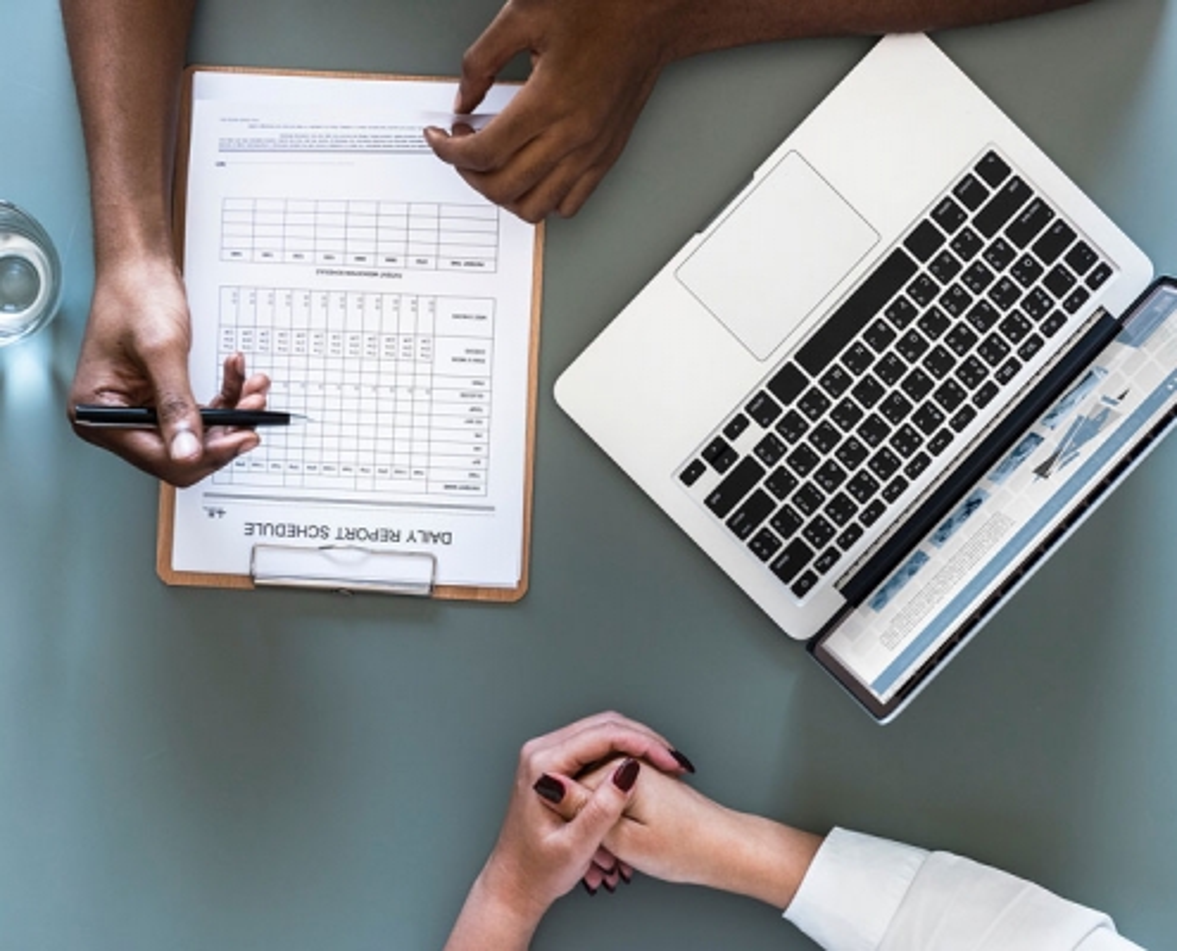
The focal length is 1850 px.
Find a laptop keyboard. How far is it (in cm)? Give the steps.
Pixel: (897, 374)
Endpoints: (740, 540), (1054, 212)
Apparent span = √((1054 − 740)² + (540 − 212)²) = 454 px
Physical span ≈ 27.1 cm
Distance from the camera = focal length × physical span ÷ apparent span = 1850 × 27.1 ÷ 454 = 110.4 cm
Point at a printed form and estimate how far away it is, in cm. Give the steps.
Pixel: (357, 329)
Endpoints: (305, 77), (438, 581)
Apparent span = √((438 − 305)² + (581 − 77)²) = 521 px
Physical span ≈ 31.9 cm
Distance from the camera = focal length × physical span ÷ apparent span = 1850 × 31.9 ÷ 521 = 113.3 cm
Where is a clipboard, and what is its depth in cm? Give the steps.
Pixel: (343, 559)
Endpoints: (253, 70), (376, 593)
Apparent span = √((376 − 253)² + (593 − 70)²) = 537 px
Physical span ≈ 32.9 cm
Distance from the camera = focal length × physical span ÷ apparent span = 1850 × 32.9 ÷ 537 = 113.3 cm
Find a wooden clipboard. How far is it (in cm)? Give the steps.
Pixel: (531, 372)
Endpoints: (241, 67), (431, 595)
Apparent span = √((431 − 241)² + (595 − 67)²) = 561 px
Physical span ≈ 34.4 cm
Distance from the camera = focal length × physical span ÷ apparent span = 1850 × 34.4 ÷ 561 = 113.4 cm
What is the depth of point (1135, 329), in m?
1.06
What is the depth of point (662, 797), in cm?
110.7
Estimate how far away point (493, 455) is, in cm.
113.2
